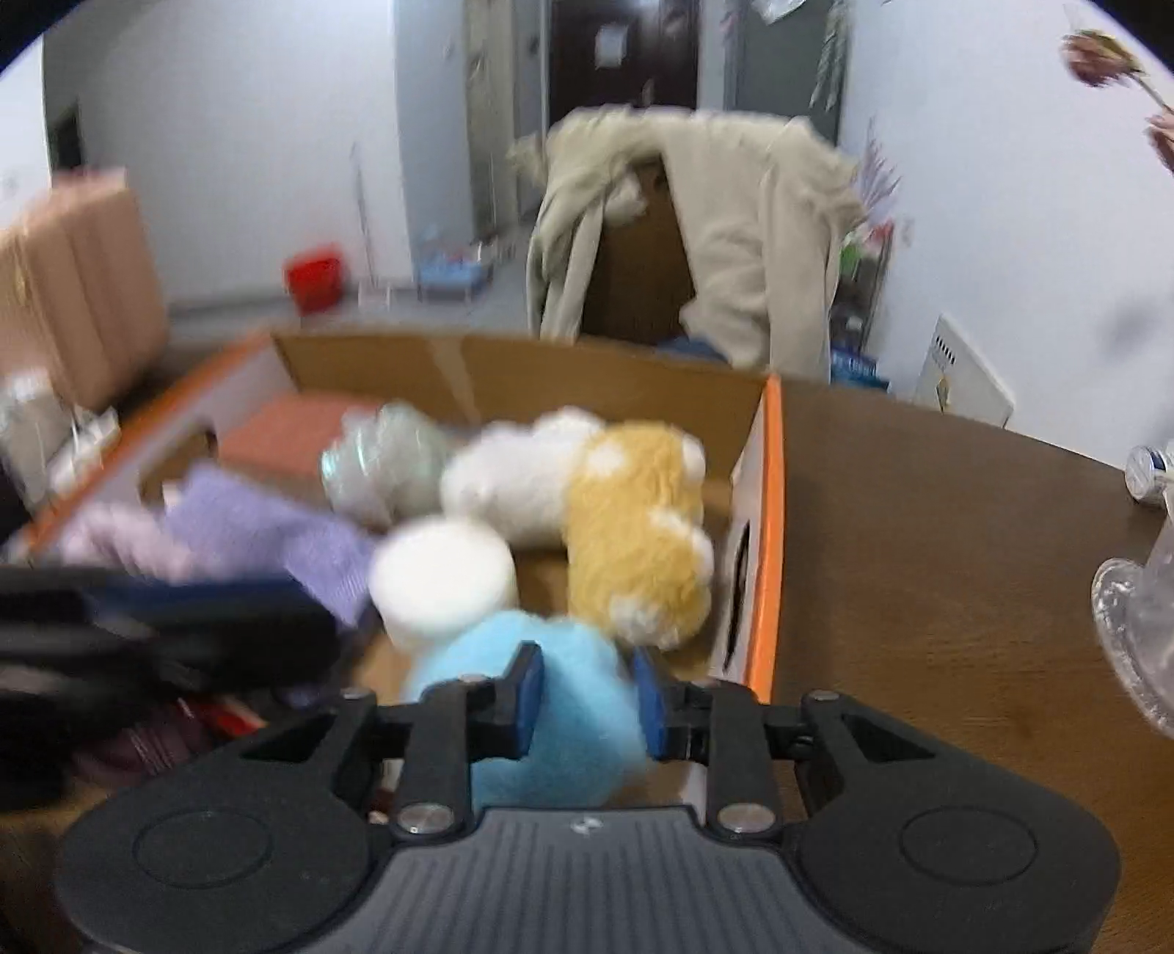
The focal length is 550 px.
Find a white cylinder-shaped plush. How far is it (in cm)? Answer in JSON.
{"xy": [441, 580], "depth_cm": 20.7}
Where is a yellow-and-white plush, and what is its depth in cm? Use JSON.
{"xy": [639, 536], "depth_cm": 20.1}
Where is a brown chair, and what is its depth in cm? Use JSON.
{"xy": [632, 279], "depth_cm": 83.9}
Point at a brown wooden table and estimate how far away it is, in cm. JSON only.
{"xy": [954, 551], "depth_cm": 26.7}
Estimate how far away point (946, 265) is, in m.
0.989
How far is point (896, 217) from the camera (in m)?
1.303
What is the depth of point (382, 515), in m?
0.240
